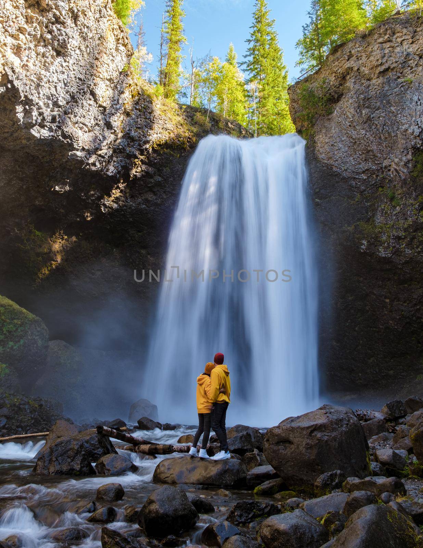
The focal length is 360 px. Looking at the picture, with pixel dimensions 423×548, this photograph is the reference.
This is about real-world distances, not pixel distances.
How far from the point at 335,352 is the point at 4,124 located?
13794mm

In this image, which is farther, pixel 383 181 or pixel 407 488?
pixel 383 181

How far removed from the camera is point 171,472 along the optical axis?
5609mm

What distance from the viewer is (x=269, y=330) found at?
13789mm

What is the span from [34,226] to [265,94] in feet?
73.1

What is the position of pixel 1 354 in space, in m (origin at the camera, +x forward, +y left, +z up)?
(11.16, 6.58, -2.52)

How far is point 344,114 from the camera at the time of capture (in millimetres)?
13883

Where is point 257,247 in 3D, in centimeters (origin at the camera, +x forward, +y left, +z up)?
(1474, -189, 110)

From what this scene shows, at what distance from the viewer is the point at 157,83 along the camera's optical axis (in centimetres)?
2045

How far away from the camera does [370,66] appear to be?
13.6 metres

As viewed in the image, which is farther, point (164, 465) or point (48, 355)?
point (48, 355)

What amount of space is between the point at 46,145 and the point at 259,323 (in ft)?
31.7

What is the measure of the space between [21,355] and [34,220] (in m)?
4.96

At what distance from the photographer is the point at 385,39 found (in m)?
13.4

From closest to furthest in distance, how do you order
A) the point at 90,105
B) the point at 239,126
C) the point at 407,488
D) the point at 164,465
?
the point at 407,488, the point at 164,465, the point at 90,105, the point at 239,126

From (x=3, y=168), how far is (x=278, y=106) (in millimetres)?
23118

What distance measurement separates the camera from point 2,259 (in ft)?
44.9

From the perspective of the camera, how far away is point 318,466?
469cm

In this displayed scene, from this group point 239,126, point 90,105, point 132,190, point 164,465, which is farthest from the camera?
point 239,126

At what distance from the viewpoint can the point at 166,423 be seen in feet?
35.5

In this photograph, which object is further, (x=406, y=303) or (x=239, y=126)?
(x=239, y=126)

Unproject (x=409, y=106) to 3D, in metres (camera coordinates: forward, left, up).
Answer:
(12.24, -6.80, 5.74)

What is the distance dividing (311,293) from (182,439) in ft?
26.3
